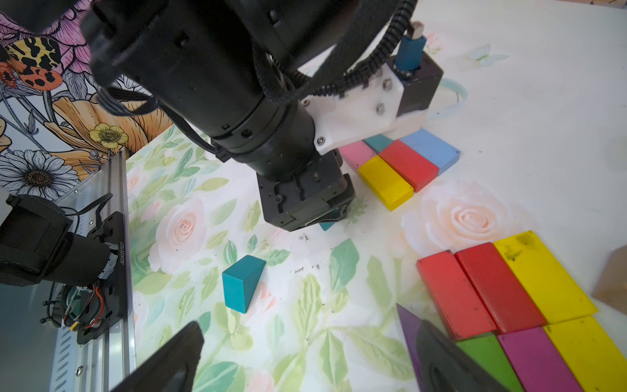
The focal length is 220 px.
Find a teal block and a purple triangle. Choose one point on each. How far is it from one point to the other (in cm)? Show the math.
Teal block: pixel (240, 276), depth ≈ 23.1 cm
Purple triangle: pixel (410, 321), depth ≈ 16.3 cm
Gap across the image ≈ 14.7 cm
Depth gap = 23.1 - 16.3 = 6.8 cm
Distance = sqrt(gap across the image^2 + depth gap^2) = sqrt(14.7^2 + 6.8^2) = 16.2 cm
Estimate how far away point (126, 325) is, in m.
0.28
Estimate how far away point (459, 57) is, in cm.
30.3
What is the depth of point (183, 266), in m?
0.30
